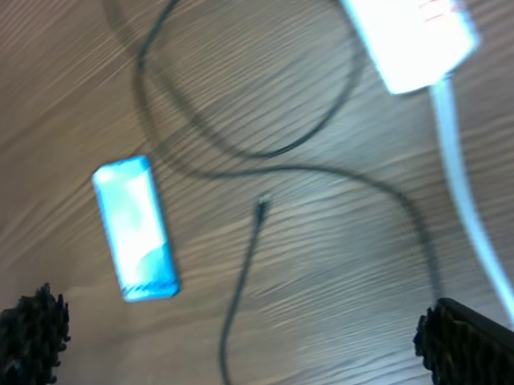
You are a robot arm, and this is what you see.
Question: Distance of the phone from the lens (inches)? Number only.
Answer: 16.1

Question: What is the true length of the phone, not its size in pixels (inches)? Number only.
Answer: 6.2

